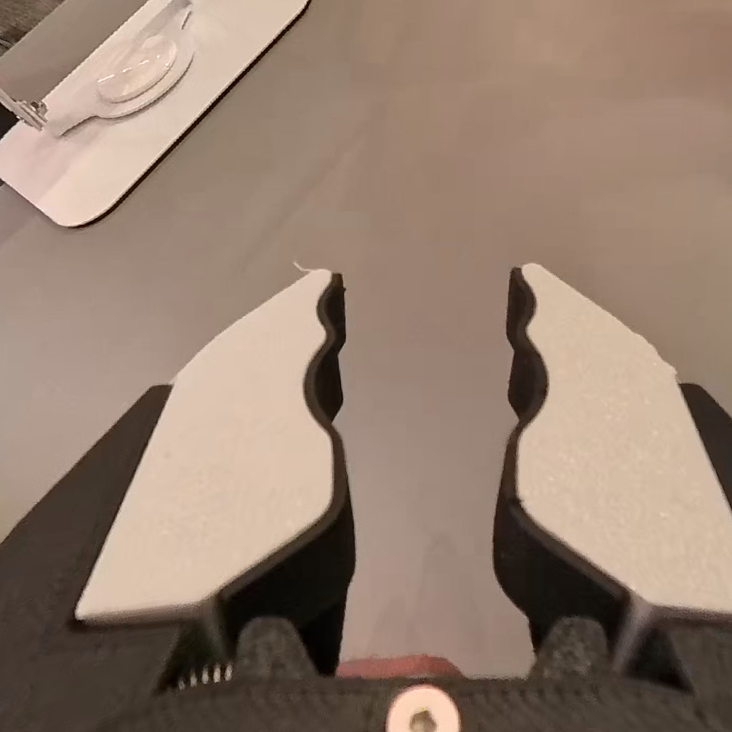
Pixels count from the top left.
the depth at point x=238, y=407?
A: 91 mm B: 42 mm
A
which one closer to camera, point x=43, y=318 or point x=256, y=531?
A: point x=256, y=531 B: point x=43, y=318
A
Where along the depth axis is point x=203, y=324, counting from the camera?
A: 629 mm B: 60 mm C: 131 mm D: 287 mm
D
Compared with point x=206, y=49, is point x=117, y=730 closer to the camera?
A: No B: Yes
B
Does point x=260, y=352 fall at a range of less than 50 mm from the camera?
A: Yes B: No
B
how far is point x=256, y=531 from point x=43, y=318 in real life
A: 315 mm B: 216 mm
A
